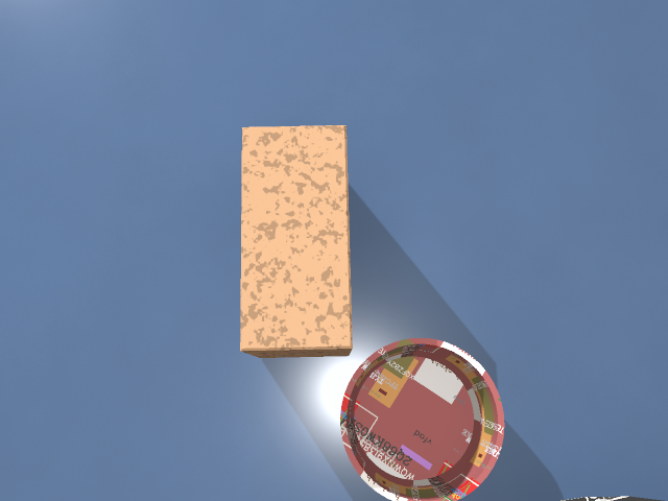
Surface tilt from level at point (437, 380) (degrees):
0
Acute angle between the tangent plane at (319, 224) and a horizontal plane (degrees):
0
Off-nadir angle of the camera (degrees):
12
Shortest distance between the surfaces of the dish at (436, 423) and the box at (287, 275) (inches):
0.2
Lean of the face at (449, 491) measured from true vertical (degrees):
7
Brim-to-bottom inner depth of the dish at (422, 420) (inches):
1.0
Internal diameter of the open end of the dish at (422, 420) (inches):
2.2
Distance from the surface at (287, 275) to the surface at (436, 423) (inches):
3.8
